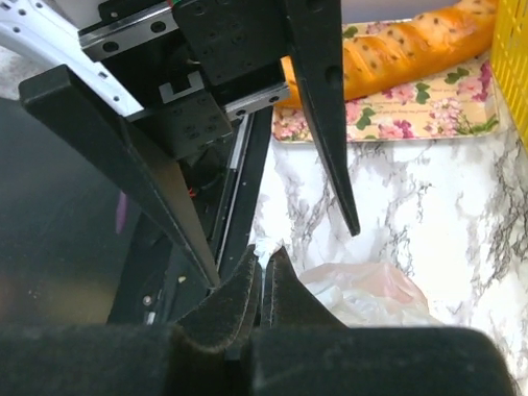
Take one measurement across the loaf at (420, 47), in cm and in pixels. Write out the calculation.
Actual span ≈ 7.8 cm
Endpoints: (411, 20), (430, 74)
Span in the image = √((430 − 411)² + (74 − 20)²) = 57 px
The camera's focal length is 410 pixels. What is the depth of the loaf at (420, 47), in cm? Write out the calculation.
Depth = focal length × actual span / span in the image = 410 × 7.8 / 57 = 56.1 cm
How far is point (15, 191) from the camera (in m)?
0.635
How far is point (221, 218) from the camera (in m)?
0.549
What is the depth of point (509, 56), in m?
0.480
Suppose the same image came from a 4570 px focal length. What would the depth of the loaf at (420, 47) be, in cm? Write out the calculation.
Depth = focal length × actual span / span in the image = 4570 × 7.8 / 57 = 625.4 cm
